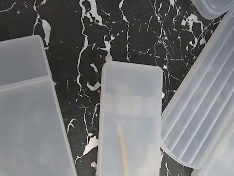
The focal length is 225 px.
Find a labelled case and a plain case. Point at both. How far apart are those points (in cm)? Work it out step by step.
Labelled case: pixel (30, 149), depth: about 21.9 cm
Plain case: pixel (129, 160), depth: about 24.8 cm
Gap in the image plane: about 9.8 cm
Depth gap = 24.8 - 21.9 = 2.9 cm
Distance = sqrt(gap in the image plane^2 + depth gap^2) = sqrt(9.8^2 + 2.9^2) = 10.2 cm
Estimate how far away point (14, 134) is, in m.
0.217
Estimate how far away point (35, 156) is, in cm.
22.0
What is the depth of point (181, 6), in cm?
28.9
